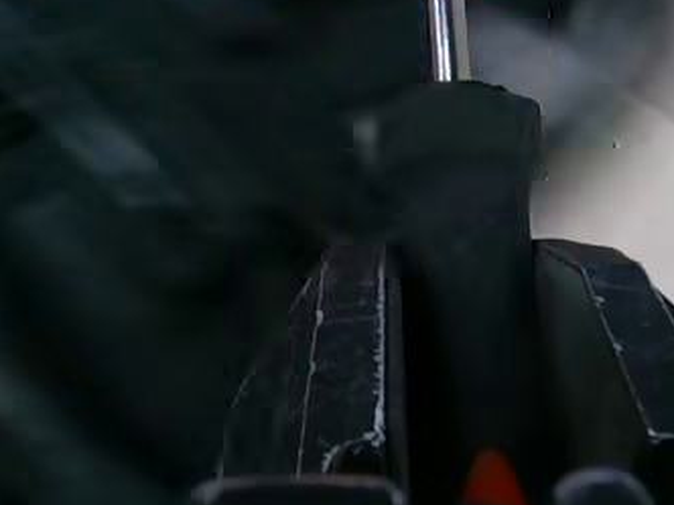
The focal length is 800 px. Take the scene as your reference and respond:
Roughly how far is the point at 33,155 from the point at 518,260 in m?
0.130

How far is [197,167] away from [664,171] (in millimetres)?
139

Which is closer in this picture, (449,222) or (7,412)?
(449,222)

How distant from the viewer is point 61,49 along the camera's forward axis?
0.198m

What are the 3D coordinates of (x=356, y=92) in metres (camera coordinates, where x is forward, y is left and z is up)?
(0.207, -0.005, 0.041)

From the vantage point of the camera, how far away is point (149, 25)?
7.96 inches

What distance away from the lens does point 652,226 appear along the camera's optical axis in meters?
0.227

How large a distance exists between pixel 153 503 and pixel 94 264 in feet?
0.177

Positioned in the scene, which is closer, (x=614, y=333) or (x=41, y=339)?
(x=614, y=333)

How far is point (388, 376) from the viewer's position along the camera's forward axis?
69mm

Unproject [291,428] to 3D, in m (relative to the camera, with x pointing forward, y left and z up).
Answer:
(0.065, 0.003, -0.014)

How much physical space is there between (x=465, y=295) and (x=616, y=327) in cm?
2.4

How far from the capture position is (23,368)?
0.559 ft

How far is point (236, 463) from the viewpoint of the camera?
0.064 meters

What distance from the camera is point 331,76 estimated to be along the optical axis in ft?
0.681

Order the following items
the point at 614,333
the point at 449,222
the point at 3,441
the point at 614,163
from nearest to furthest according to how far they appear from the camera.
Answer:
the point at 614,333 < the point at 449,222 < the point at 3,441 < the point at 614,163

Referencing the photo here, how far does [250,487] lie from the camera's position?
0.063 m

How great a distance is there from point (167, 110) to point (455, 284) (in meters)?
0.117

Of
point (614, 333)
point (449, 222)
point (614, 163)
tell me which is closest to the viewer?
point (614, 333)

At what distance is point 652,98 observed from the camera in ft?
0.815

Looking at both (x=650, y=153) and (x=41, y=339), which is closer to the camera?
(x=41, y=339)

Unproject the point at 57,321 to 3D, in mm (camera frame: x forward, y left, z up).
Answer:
(176, 59, -15)
